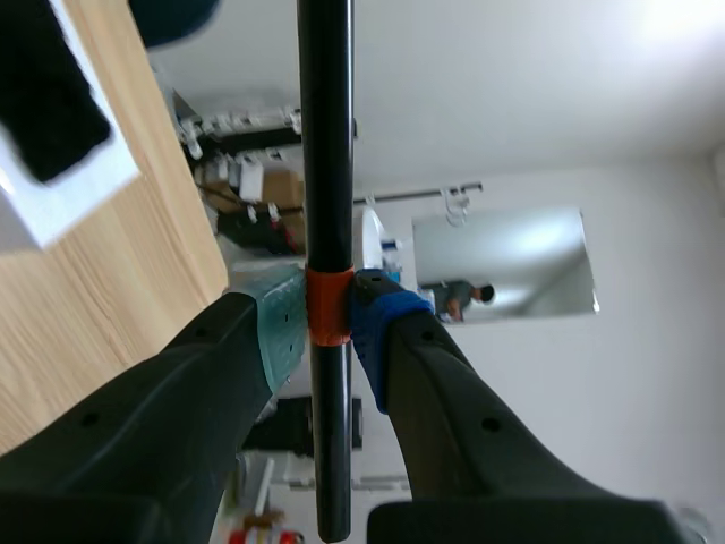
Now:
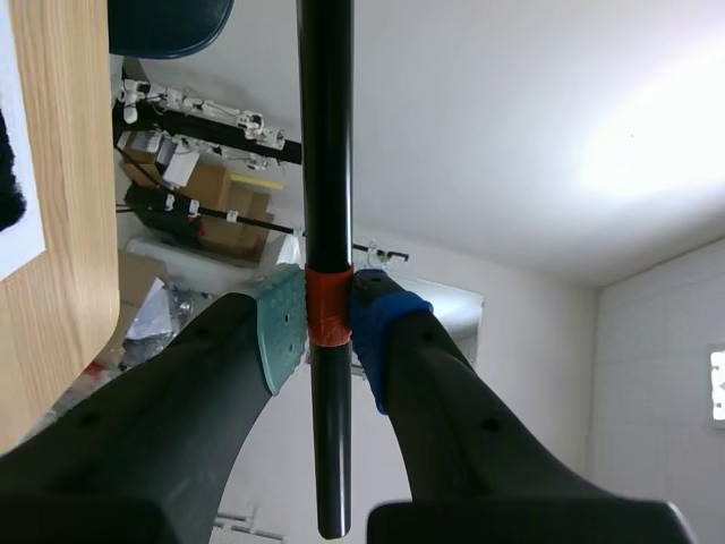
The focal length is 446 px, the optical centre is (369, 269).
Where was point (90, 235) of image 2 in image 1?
[180, 201]
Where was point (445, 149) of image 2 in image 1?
[483, 65]
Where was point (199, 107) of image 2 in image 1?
[247, 121]
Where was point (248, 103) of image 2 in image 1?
[286, 100]
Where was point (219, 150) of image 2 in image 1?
[278, 155]
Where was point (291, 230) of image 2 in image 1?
[364, 200]
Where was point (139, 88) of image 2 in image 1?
[194, 124]
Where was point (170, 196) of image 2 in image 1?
[250, 207]
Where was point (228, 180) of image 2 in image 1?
[295, 181]
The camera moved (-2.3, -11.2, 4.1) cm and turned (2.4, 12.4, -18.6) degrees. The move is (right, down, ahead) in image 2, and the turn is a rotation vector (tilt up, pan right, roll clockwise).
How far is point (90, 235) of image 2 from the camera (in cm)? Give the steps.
In image 1: (180, 201)
Lens distortion: small
Without the rotation = (180, 201) rotated by (-2.4, -12.4, 18.6) degrees = (91, 133)
Shift in y = 133 − 235 = -102 px
Pixels from centre = 133 − 269 = -136 px
Depth = (focal length × move down − pixels from centre × move ahead) / shift = (446 × (-11.2) − (-136) × 4.1) / (-102) = (-4995.2 − (-557.6)) / (-102) = -4437.6 / (-102) = 43.5 cm
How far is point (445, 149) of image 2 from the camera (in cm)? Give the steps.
In image 1: (483, 65)
Lens distortion: small
Without the rotation = (483, 65) rotated by (-2.4, -12.4, 18.6) degrees = (437, 124)
Shift in y = 124 − 149 = -25 px
Pixels from centre = 124 − 269 = -145 px
Depth = (focal length × move down − pixels from centre × move ahead) / shift = (446 × (-11.2) − (-145) × 4.1) / (-25) = (-4995.2 − (-594.5)) / (-25) = -4400.7 / (-25) = 176.0 cm
